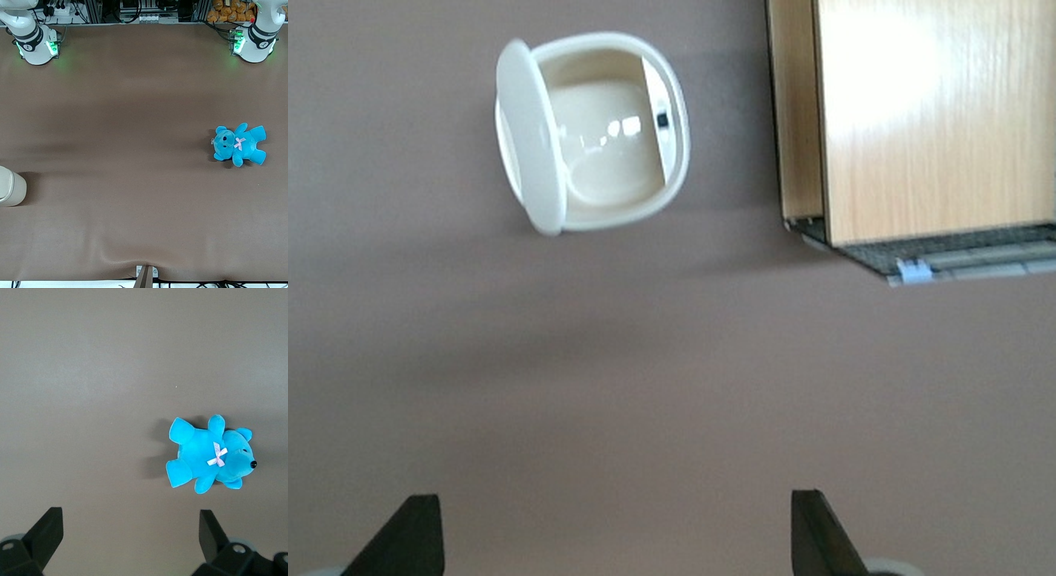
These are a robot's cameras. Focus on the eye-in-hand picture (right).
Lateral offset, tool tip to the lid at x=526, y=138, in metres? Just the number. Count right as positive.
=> -0.081
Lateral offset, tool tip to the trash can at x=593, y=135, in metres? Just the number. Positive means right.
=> -0.052
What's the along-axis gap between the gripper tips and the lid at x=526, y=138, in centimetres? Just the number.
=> 25.6
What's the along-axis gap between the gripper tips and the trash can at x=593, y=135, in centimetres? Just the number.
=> 40.1
